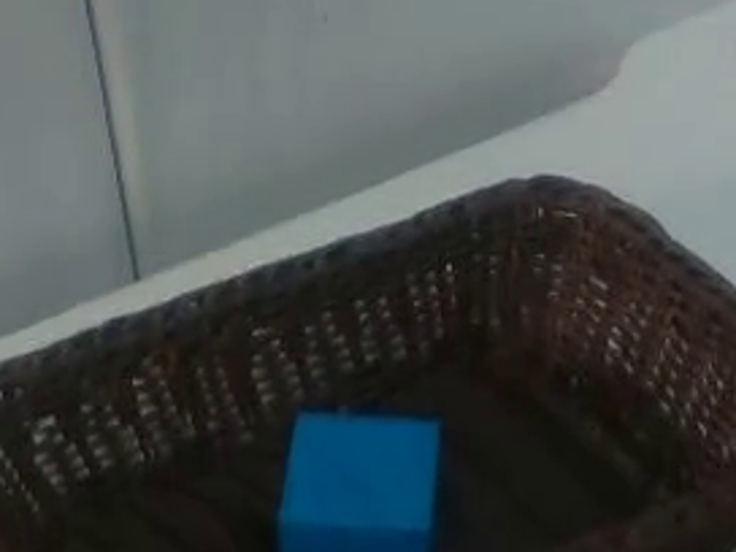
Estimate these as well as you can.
Operator: Tell me the distance from the viewpoint to the surface at x=409, y=253. Report lengths in inches. No need to be exact. Number only.
Robot: 26
Operator: Has the surface at x=14, y=93 got more than 10 inches of space between it and the camera?
Robot: Yes
Operator: How far back from the lens is the surface at x=285, y=363? Report lengths in inches. No need to be exact. Number only.
Robot: 25
